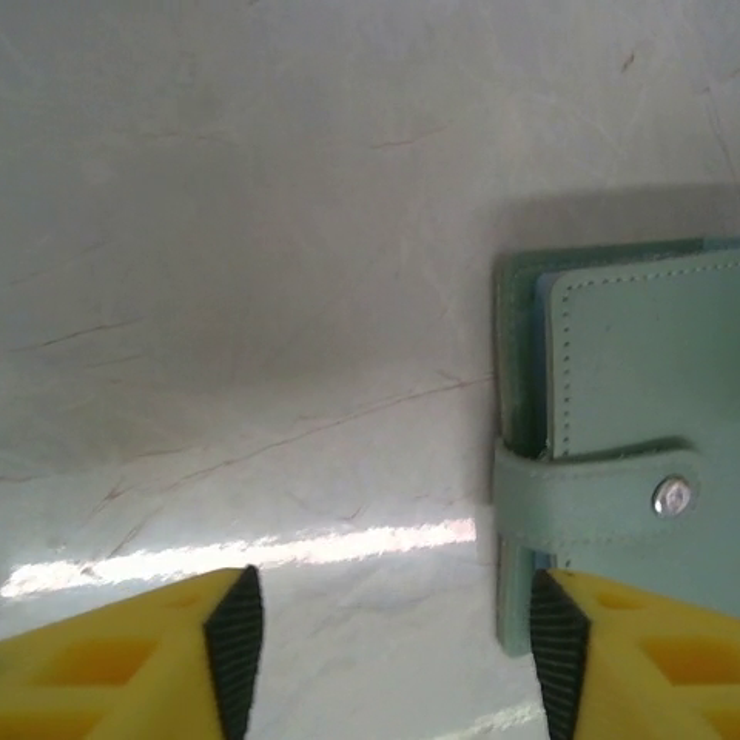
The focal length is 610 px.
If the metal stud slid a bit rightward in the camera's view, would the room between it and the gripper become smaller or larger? larger
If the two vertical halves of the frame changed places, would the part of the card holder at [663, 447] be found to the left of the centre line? yes
